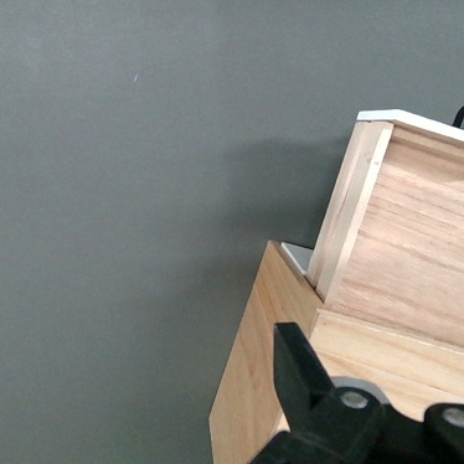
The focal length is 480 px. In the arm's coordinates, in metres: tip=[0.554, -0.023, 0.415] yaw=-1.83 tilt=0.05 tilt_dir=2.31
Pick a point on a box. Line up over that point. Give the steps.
Box: pixel (411, 369)
Spot straight below the gripper: (167, 180)
Gap right in the picture: about 0.204 m
Gap up in the picture: about -0.131 m
Picture right, in the arm's axes = (cos(yaw), sin(yaw)) = (cos(-1.83), sin(-1.83)) = (-0.256, -0.967)
Picture up, in the arm's axes = (-sin(yaw), cos(yaw)) = (0.967, -0.256)
Move = gap right * picture right + gap up * picture up = 0.204 * (-0.256, -0.967) + (-0.131) * (0.967, -0.256) = (-0.179, -0.164) m
Target = tip + move = (0.554, -0.023) + (-0.179, -0.164) = (0.375, -0.187) m
Length of the move = sqrt((-0.179)^2 + (-0.164)^2) = 0.243 m
Lined up before the move (within 0.02 m)? 0.243 >= 0.02, so no
